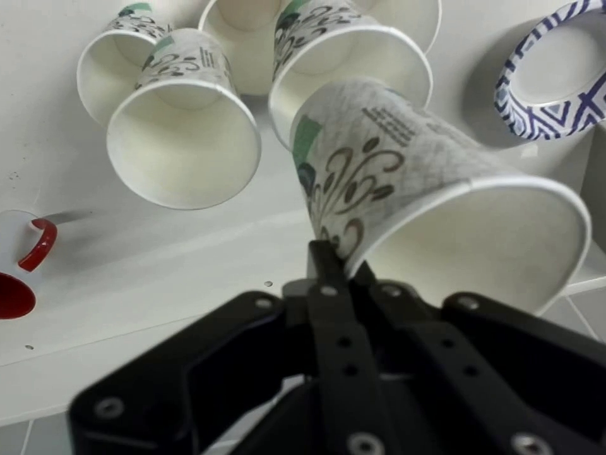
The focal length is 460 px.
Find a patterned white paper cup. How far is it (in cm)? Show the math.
Location: (458, 225)
Edges: (292, 138), (561, 289)
Span in pixels = √((561 - 292)² + (289 - 138)²) = 308 px
Real span ≈ 11.8 cm
Distance = focal length · real span / span in pixels = 460 · 11.8 / 308 = 17.6 cm
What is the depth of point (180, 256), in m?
0.649
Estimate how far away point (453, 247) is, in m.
0.188
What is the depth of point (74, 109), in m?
0.485
